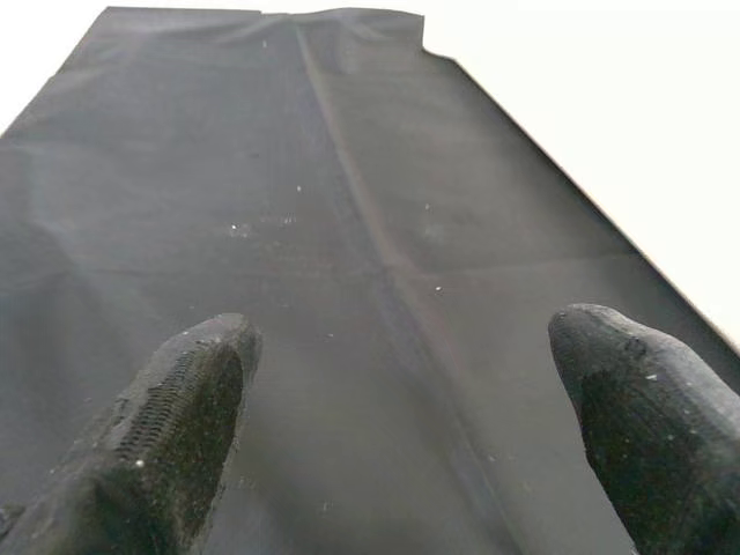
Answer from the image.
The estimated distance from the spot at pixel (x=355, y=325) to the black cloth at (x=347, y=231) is sixty-one millimetres.
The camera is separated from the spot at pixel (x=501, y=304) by two hundred seventeen millimetres.
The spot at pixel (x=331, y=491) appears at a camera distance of one hundred fifty-seven millimetres.
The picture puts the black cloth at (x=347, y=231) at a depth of two hundred forty-four millimetres.
